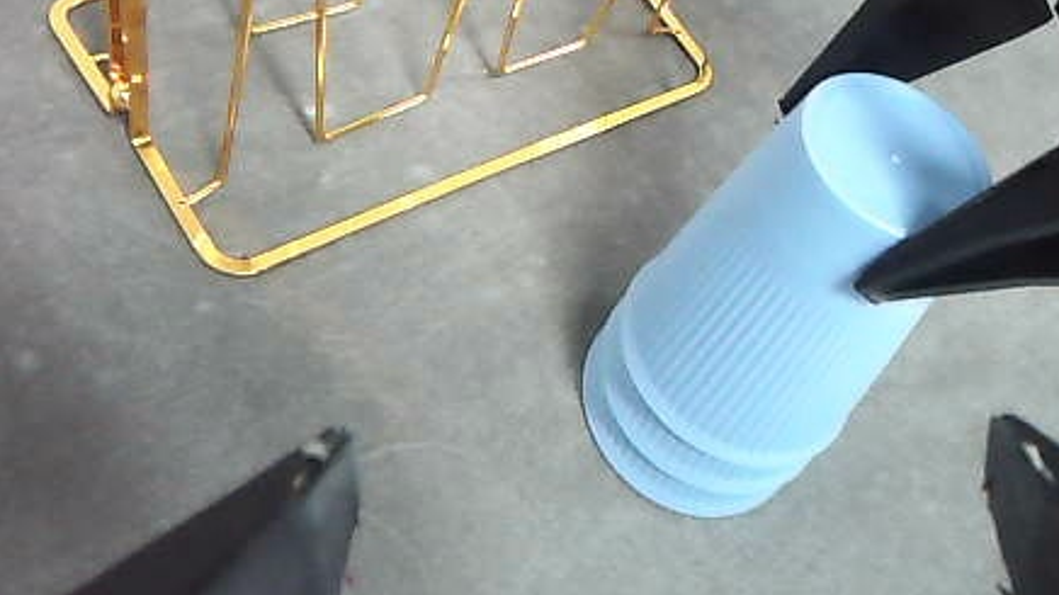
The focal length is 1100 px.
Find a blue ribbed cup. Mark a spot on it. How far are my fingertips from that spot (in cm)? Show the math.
Where the fingertips would meet: pixel (682, 455), depth ≈ 12.3 cm
Blue ribbed cup: pixel (739, 348), depth ≈ 30.7 cm
Ahead = object depth − fingertip depth = 30.7 − 12.3 = 18.4 cm
Right of the fingertips ≈ 1.7 cm
Down from the fingertips ≈ 1.4 cm
Straight-line distance = √(ahead² + right² + down²) = √(18.4² + 1.7² + 1.4²) = 18.5 cm
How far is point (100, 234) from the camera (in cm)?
35.2
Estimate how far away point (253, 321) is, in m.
0.355
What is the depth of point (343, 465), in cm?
12.0
